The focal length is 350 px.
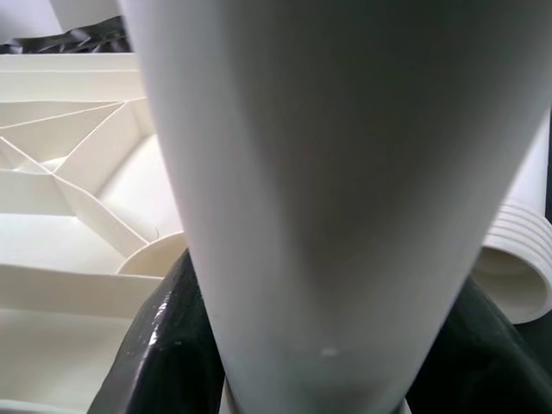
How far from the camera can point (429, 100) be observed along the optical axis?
0.044 m

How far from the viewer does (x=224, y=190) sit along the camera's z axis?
55mm

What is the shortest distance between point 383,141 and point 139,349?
50 mm

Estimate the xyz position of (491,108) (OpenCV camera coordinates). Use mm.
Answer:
(28, -12, 45)

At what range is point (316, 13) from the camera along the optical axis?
40 mm

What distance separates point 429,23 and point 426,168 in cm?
1.8

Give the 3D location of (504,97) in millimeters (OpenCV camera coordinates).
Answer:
(29, -13, 44)

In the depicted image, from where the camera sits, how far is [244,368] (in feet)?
0.199

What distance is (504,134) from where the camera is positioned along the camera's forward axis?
48 mm

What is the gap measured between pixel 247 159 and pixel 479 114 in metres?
0.032

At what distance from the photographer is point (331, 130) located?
4.6cm

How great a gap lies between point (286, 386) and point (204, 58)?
0.172ft

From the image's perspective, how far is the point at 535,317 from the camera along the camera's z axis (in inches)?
6.01

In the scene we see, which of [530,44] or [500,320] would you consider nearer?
[530,44]

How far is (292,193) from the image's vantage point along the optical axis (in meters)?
0.051

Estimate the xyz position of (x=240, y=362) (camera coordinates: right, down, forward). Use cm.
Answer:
(-0.6, 2.8, 6.1)

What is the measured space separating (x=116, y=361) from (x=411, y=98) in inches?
2.38

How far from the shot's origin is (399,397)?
63 millimetres
